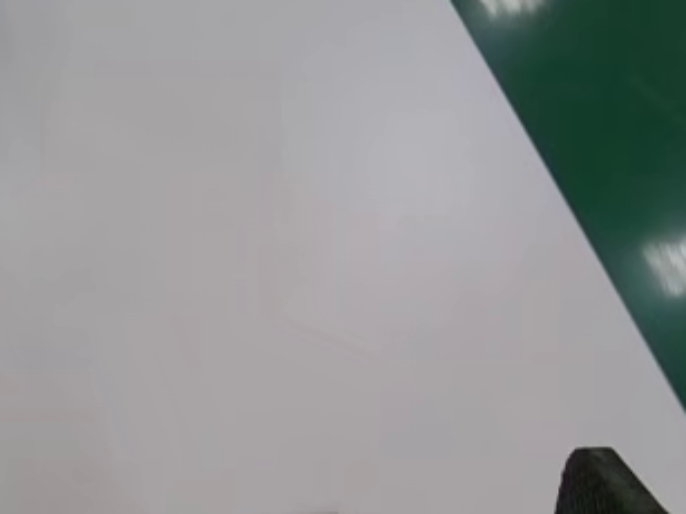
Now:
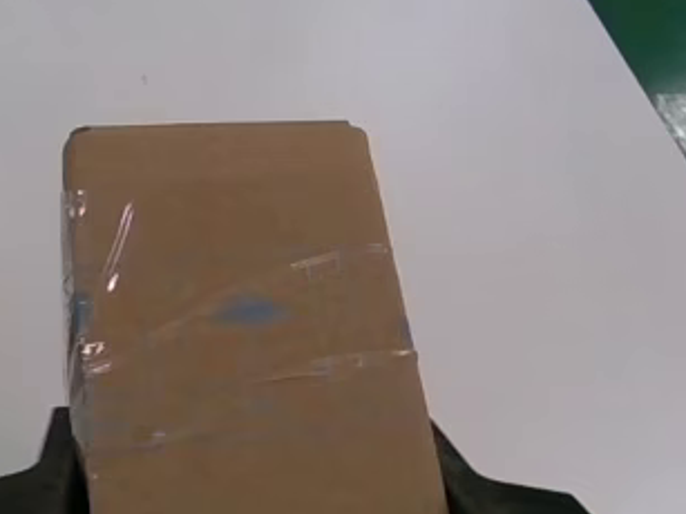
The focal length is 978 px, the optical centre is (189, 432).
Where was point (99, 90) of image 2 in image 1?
[125, 309]
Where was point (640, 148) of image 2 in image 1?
[630, 391]
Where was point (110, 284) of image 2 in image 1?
out of view
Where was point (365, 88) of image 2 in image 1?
[374, 319]
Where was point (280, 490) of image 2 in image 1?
out of view
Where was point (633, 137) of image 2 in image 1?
[624, 379]
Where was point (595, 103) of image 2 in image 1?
[589, 345]
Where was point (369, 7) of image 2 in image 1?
[381, 241]
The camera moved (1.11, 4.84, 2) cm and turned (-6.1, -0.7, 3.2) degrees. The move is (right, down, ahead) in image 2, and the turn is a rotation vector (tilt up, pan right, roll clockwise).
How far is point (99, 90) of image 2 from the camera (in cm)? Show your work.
Same point in image 1: (125, 309)
Lens distortion: small
With the camera's turn undone = (125, 309) rotated by (6.1, 0.7, -3.2) degrees = (126, 205)
Disparity in y = 205 - 90 = 115 px
Pixels from centre = 205 - 432 = -227 px
Depth = (focal length · move down - pixels from centre · move ahead) / disparity = (978 · 4.84 - (-227) · 2) / 115 = (4733.52 - (-454)) / 115 = 5187.52 / 115 = 45.1 cm
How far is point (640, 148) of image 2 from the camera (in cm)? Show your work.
Same point in image 1: (630, 391)
Lens distortion: small
With the camera's turn undone = (630, 391) rotated by (6.1, 0.7, -3.2) degrees = (644, 260)
Disparity in y = 260 - 148 = 112 px
Pixels from centre = 260 - 432 = -172 px
Depth = (focal length · move down - pixels from centre · move ahead) / disparity = (978 · 4.84 - (-172) · 2) / 112 = (4733.52 - (-344)) / 112 = 5077.52 / 112 = 45.3 cm
